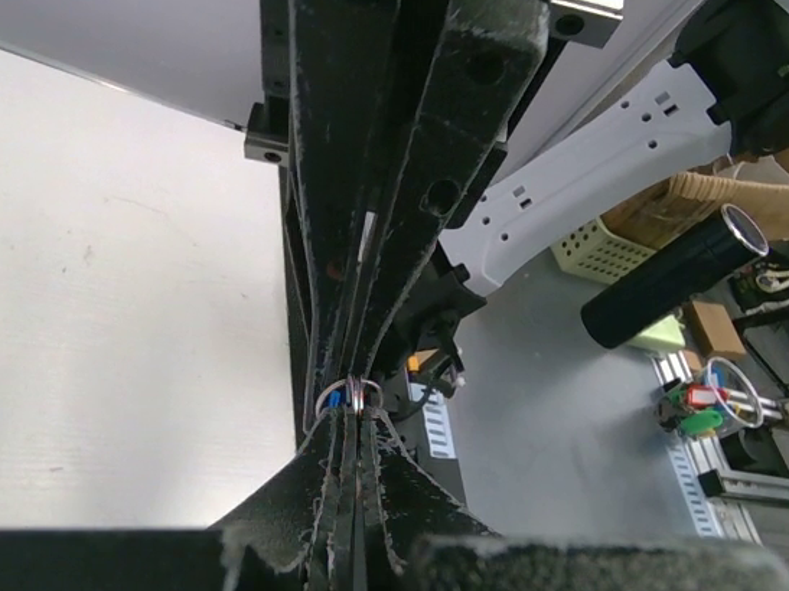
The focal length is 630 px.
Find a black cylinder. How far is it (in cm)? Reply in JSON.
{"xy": [720, 244], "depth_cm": 67.7}
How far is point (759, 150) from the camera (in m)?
0.383
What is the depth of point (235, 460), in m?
0.457
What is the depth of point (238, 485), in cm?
45.0
